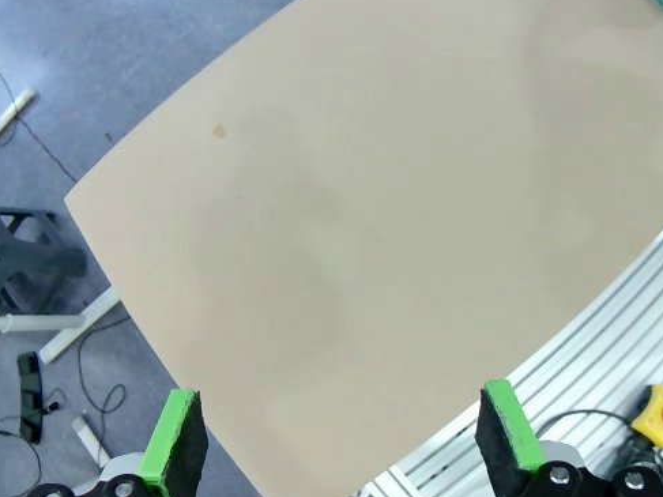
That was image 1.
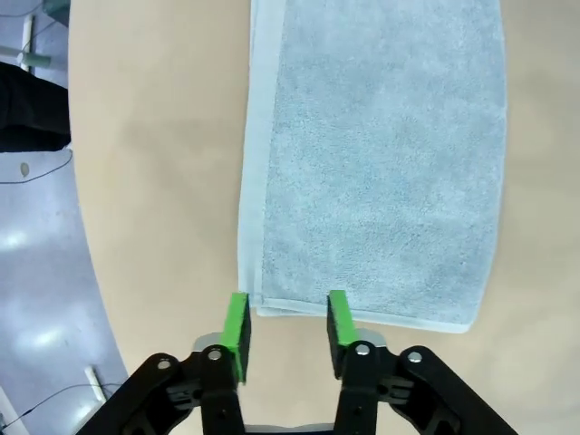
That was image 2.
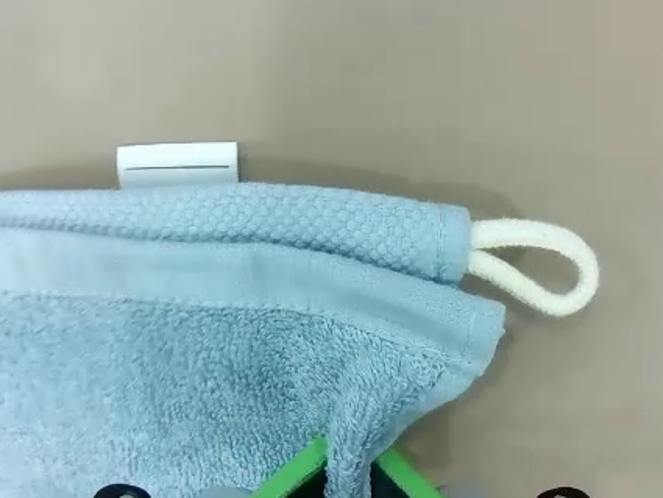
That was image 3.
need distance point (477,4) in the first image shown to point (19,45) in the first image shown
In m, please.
It comes to 2.148 m.
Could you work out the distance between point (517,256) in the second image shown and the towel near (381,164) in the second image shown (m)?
Somewhere around 0.125 m.
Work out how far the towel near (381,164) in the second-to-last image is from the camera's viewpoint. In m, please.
Somewhere near 0.204 m.
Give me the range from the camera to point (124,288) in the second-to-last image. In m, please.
It's roughly 0.256 m from the lens.
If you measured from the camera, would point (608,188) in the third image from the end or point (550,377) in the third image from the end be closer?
point (608,188) in the third image from the end
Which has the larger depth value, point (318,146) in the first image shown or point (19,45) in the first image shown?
Point (19,45) in the first image shown is more distant.
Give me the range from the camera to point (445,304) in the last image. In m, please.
Close to 0.116 m.
